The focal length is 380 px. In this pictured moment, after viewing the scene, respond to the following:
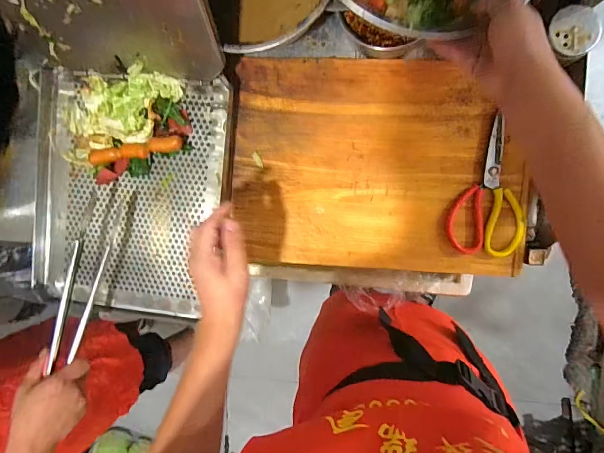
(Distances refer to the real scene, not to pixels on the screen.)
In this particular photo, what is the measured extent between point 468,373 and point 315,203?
333 millimetres

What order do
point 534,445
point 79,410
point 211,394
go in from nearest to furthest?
1. point 211,394
2. point 79,410
3. point 534,445

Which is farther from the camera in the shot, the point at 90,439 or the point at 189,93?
the point at 90,439

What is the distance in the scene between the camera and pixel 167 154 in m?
0.621

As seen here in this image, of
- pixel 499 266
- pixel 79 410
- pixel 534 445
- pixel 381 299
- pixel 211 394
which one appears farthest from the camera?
pixel 534 445

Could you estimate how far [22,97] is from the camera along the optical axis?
707 mm

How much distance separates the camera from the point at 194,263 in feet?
1.495

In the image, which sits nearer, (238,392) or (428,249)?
(428,249)

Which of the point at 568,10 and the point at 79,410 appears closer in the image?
the point at 568,10

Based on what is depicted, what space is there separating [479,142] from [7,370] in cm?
94.5

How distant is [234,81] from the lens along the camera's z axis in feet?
2.072

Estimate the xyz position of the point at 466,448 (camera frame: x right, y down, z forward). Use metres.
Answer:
(0.137, 0.185, 0.316)

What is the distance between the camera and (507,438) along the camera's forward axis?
14.17 inches

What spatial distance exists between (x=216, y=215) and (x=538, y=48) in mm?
357

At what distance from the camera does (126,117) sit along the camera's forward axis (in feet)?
1.941

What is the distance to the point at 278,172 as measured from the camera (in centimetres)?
64.6

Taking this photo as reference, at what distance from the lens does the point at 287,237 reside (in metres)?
0.647

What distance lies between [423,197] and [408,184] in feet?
0.107

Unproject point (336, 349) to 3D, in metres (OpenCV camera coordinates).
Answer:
(0.057, 0.199, 0.620)

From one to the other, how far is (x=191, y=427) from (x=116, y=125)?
0.451 m

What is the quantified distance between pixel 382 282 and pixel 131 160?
509 mm

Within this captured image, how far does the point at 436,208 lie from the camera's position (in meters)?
0.610

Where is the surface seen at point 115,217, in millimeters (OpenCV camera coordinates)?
(-305, -15, 641)
